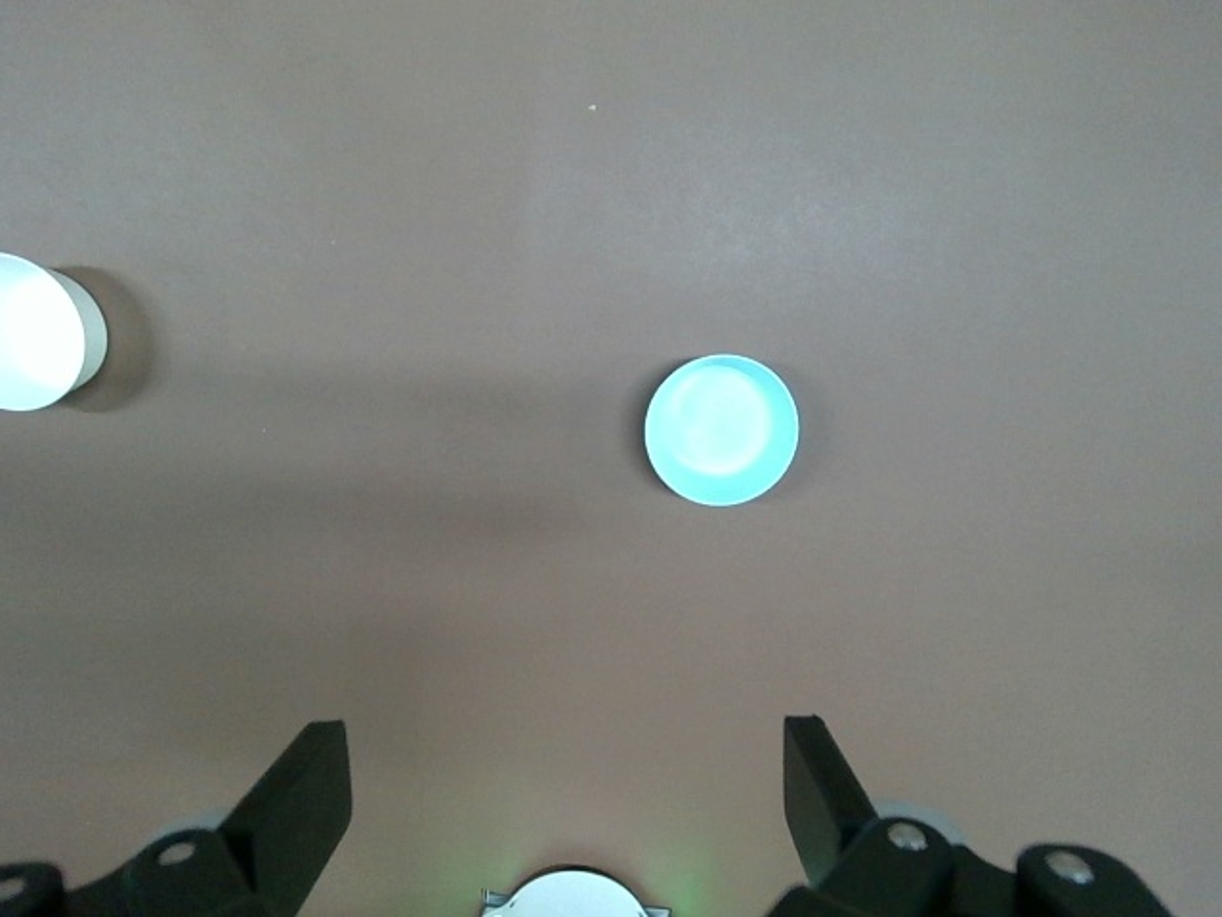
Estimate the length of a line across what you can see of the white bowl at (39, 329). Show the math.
Actual size ≈ 10.1 cm
Edge pixels: (54, 270), (54, 402)
Size in the image = 402 - 270 = 132 px
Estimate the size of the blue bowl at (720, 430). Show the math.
Actual size ≈ 12.3 cm
Edge pixels: (644, 430), (799, 430)
Size in the image = 799 - 644 = 155 px
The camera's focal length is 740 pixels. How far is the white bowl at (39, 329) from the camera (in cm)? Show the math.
Depth = focal length × actual size / size in the image = 740 × 10.1 / 132 = 56.6 cm
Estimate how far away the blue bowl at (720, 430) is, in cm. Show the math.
Depth = focal length × actual size / size in the image = 740 × 12.3 / 155 = 58.7 cm
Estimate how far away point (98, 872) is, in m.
0.729
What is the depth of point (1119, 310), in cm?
58.7
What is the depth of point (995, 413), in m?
0.608
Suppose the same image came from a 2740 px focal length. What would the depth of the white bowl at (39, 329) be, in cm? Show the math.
Depth = focal length × actual size / size in the image = 2740 × 10.1 / 132 = 209.7 cm
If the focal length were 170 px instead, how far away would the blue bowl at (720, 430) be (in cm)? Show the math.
Depth = focal length × actual size / size in the image = 170 × 12.3 / 155 = 13.5 cm
